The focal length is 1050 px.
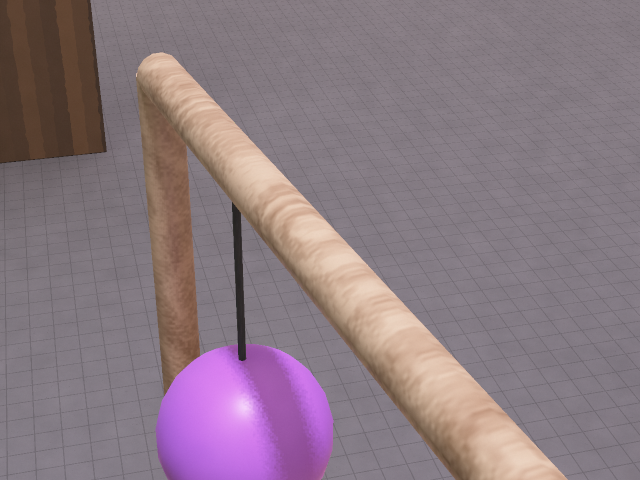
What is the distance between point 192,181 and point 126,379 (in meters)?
0.786

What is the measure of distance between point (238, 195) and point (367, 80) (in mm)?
2945

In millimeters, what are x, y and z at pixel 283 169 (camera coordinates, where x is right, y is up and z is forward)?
(-92, 179, 2655)

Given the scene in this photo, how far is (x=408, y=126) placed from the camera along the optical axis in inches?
113.56

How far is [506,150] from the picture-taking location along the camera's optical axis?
2758mm

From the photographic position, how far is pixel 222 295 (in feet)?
7.088

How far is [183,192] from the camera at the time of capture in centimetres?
36.0

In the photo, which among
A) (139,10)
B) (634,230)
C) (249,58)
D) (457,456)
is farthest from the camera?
(139,10)

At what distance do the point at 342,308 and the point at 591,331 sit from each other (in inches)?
75.60

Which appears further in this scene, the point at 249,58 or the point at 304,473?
the point at 249,58

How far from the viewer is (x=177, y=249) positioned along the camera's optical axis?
369mm

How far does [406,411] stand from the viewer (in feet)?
0.652

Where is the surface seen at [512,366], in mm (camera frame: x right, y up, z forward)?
(360, -237, 1961)

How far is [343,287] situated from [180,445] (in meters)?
0.114

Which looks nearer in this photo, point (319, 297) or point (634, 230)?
point (319, 297)

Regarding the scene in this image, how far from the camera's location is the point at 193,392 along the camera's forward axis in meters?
0.317

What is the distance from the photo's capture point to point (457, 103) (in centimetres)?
302.3

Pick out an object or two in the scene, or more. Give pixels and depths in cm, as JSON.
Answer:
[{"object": "ball", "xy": [244, 419], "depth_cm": 30.9}]
